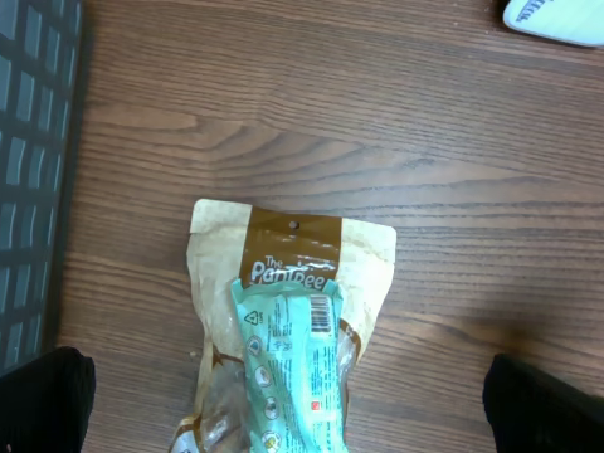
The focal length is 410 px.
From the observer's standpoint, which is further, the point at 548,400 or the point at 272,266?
the point at 272,266

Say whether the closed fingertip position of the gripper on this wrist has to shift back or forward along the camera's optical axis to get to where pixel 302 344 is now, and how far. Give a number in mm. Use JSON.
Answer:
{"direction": "forward", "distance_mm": 171}

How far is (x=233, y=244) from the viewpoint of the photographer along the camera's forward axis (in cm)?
29.2

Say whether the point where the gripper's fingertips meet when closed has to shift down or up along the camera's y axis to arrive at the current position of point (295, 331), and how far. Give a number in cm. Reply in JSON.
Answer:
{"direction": "down", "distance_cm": 3.4}

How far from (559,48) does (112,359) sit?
0.423 m

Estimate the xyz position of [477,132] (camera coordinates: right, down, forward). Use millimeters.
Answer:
(135, -72, 321)

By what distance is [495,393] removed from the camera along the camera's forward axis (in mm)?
94

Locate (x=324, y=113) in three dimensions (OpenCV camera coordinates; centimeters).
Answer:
(1.7, -8.7, 31.8)

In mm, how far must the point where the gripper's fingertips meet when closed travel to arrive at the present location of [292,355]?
176

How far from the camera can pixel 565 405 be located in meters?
0.072

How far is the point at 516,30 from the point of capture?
1.045 ft

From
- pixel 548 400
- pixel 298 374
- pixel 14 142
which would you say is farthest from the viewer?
pixel 298 374

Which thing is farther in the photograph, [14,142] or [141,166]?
[141,166]

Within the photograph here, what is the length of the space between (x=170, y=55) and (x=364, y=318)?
0.252 meters

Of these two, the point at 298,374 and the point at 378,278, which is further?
the point at 378,278

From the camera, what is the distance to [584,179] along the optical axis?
12.68 inches

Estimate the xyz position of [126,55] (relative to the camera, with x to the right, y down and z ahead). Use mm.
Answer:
(-139, -134, 315)

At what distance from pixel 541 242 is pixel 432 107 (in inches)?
5.25

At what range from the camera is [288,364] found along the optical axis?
0.263m

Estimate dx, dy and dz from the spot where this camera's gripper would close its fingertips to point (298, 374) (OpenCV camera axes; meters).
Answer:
(0.003, 0.062, 0.169)

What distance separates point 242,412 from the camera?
272 mm

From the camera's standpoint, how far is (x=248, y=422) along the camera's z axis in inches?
9.88

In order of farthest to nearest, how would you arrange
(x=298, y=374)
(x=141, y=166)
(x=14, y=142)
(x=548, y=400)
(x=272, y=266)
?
1. (x=141, y=166)
2. (x=272, y=266)
3. (x=298, y=374)
4. (x=14, y=142)
5. (x=548, y=400)

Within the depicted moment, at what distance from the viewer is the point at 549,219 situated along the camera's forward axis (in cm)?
32.1

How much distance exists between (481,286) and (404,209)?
0.273ft

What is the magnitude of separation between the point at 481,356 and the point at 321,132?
211 mm

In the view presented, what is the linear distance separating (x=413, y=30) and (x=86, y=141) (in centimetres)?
27.0
